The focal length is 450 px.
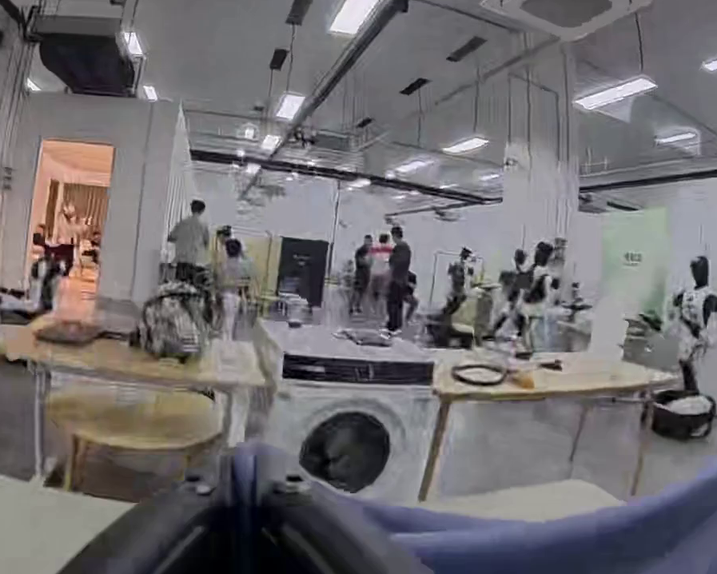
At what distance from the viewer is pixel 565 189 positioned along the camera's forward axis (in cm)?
699.0

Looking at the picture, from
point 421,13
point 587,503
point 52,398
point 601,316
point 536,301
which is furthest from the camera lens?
point 421,13

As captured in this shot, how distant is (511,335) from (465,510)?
410.1 centimetres

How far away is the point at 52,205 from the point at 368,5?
196.25 inches

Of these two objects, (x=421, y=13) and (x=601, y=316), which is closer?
(x=601, y=316)

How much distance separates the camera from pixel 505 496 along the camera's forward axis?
1229 millimetres

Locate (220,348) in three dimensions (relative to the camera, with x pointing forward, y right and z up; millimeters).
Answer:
(1809, -561, -259)

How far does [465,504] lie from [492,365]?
1080 mm

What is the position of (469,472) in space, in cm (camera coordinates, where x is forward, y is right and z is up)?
(274.3, 74.6, -115.5)

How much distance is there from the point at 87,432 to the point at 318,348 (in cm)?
90.7

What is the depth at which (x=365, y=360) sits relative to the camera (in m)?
1.583

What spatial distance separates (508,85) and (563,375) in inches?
254.44

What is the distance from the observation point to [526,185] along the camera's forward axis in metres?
6.829

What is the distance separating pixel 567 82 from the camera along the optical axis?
6.904m

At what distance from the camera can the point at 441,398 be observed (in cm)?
171.0

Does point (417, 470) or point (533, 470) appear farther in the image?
point (533, 470)

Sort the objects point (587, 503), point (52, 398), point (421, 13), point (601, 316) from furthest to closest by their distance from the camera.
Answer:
point (421, 13), point (601, 316), point (52, 398), point (587, 503)

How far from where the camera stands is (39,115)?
492.1cm

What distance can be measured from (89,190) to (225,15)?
4019mm

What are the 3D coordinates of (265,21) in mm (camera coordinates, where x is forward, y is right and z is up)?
(7062, -1431, 4702)

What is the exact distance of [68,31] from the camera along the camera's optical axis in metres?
3.740

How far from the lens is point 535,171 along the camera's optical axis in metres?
6.856

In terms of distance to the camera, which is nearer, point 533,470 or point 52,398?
point 52,398
